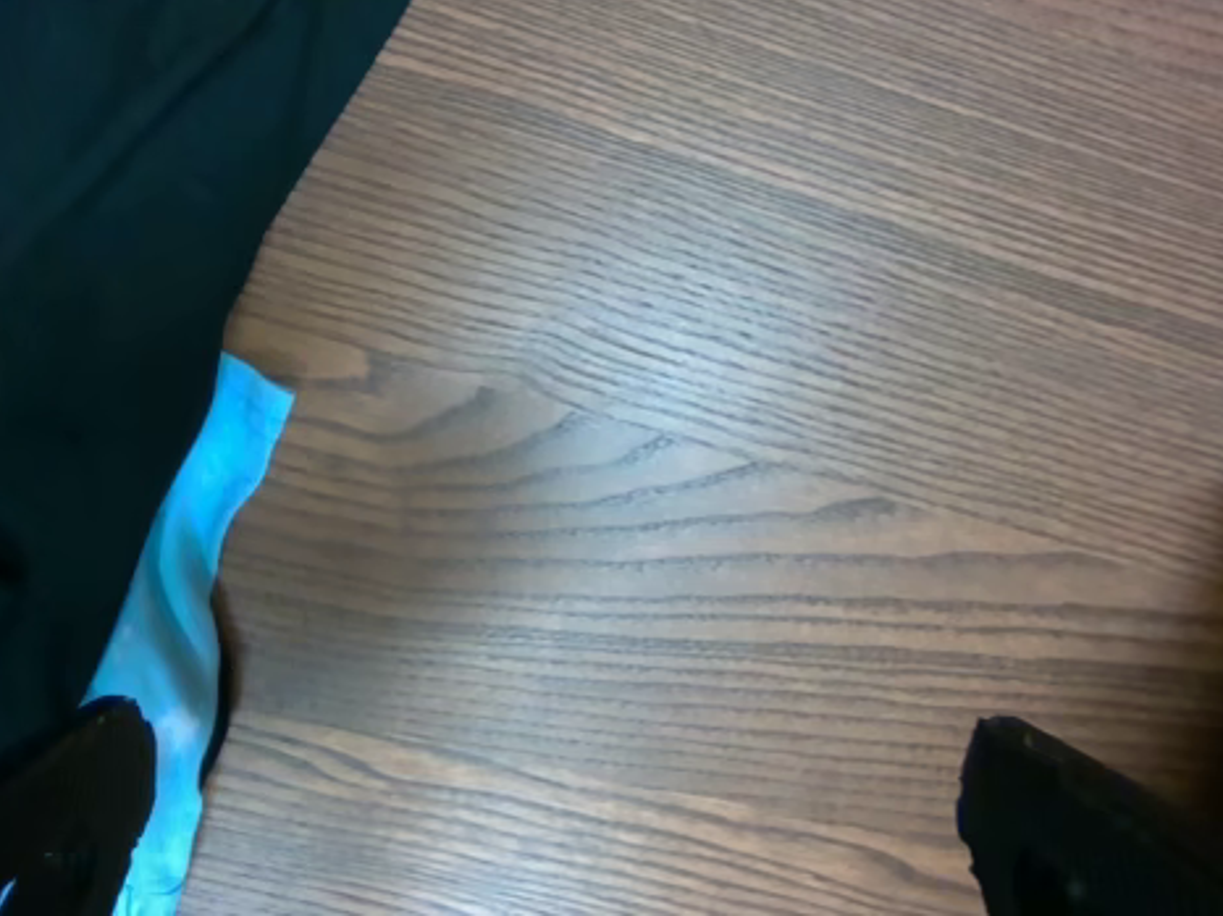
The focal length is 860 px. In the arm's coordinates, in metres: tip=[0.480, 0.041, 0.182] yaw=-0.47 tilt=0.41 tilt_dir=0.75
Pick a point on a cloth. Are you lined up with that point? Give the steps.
Cloth: pixel (19, 140)
Spot straight below the gripper: (473, 508)
Error right in the image ≈ -0.126 m
Error up in the image ≈ 0.107 m
Image right, in the arm's axes = (cos(yaw), sin(yaw)) = (cos(-0.47), sin(-0.47)) = (0.892, -0.453)
Image up, in the arm's axes = (-sin(yaw), cos(yaw)) = (0.453, 0.892)
Move = error right * image right + error up * image up = -0.126 * (0.892, -0.453) + 0.107 * (0.453, 0.892) = (-0.064, 0.153) m
Target = tip + move = (0.480, 0.041) + (-0.064, 0.153) = (0.416, 0.194) m
Distance to move = sqrt((-0.064)^2 + 0.153^2) = 0.166 m
Lined up (within 0.02 m)? 0.166 >= 0.02, so no
